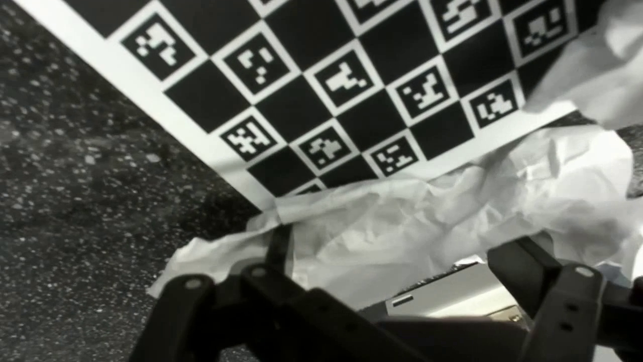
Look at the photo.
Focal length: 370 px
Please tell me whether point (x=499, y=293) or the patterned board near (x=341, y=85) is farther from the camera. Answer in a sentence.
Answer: Looking at point (x=499, y=293) and the patterned board near (x=341, y=85), the one further back is point (x=499, y=293).
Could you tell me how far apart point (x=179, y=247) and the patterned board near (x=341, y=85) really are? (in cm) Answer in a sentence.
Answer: In the real scene, point (x=179, y=247) and the patterned board near (x=341, y=85) are separated by 12 centimeters, point to point.
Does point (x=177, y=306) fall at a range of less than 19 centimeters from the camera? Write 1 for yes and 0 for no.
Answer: 1
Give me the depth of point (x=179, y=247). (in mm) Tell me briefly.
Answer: The depth of point (x=179, y=247) is 193 millimeters.
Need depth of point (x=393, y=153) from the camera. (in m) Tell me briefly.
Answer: Point (x=393, y=153) is at a depth of 0.16 meters.
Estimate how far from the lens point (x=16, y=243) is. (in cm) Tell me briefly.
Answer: The camera sees point (x=16, y=243) at a depth of 18 centimeters.
